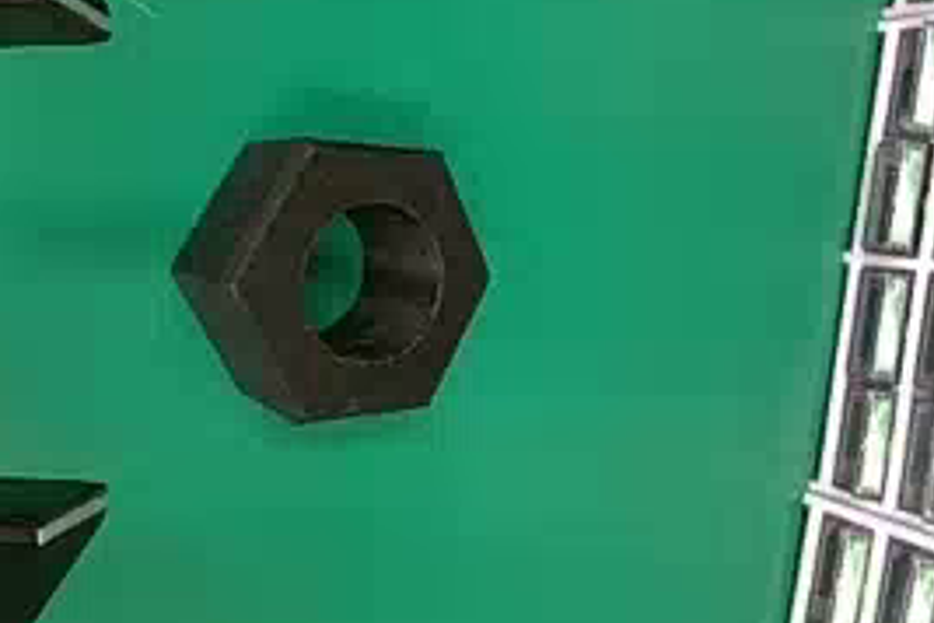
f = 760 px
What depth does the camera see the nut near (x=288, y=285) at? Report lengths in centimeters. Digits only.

22.0

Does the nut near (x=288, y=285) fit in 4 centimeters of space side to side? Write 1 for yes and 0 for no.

0

